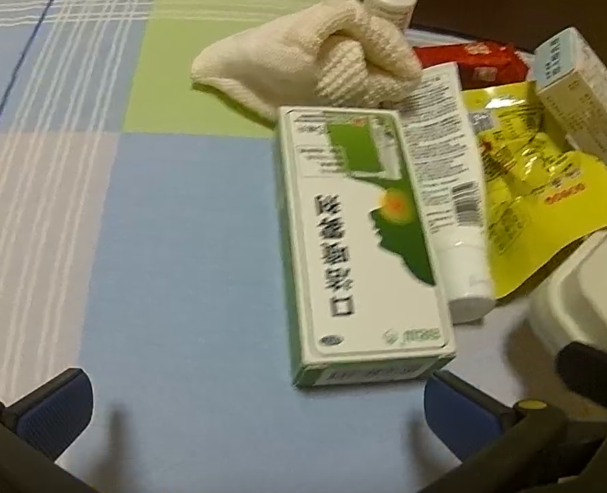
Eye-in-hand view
1. Tell me the distance from the viewpoint to the surface at (561, 338). Measure in cm. Reply in plain English.
The distance from the camera to the surface at (561, 338) is 16.3 cm.
2. the camera and the surface at (441, 132) more than 10 cm apart? Yes or no?
Yes.
3. Compute the depth of the checked tabletop @ (12, 199) in camera coordinates. Measure in cm. Reply in plain English.
Along the camera's viewing axis, the checked tabletop @ (12, 199) is 21.2 cm out.
4. From the camera, how far is the surface at (60, 224) in cm? Reply in plain English.
The z-distance from the camera to the surface at (60, 224) is 21.0 cm.
